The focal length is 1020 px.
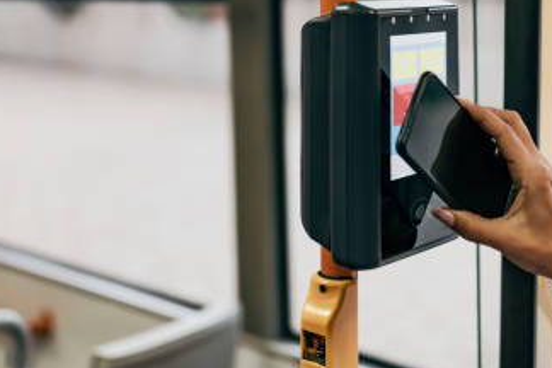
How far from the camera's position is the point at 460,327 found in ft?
5.02

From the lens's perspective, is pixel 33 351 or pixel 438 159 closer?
pixel 438 159

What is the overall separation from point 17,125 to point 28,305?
12074mm

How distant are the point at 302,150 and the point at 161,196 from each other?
1252 centimetres

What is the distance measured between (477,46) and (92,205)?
436 inches

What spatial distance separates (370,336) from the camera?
113cm

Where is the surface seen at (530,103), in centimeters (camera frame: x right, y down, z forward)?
(28, -9, 114)

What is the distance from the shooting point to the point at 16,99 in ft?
55.1

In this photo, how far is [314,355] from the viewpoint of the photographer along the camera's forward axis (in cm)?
104

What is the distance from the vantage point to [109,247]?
35.3 ft

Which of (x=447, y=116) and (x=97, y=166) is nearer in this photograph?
(x=447, y=116)

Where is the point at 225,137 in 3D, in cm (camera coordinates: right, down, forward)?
(-82, -76, 1650)

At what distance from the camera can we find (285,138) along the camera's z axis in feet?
8.83

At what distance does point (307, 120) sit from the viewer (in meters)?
0.93

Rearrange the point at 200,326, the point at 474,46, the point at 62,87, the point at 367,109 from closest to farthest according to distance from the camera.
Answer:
the point at 367,109 → the point at 474,46 → the point at 200,326 → the point at 62,87

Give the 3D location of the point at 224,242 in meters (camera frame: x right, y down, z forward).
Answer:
(-0.73, 0.82, 14.39)

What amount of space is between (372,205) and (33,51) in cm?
1288

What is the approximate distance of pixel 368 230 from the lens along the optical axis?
0.93 meters

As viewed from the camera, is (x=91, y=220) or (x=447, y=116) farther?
(x=91, y=220)

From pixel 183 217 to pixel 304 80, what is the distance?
40.0 feet

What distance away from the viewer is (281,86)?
2656 mm

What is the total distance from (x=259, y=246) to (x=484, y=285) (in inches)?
59.9

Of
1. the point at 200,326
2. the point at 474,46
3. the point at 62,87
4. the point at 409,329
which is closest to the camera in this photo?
the point at 474,46
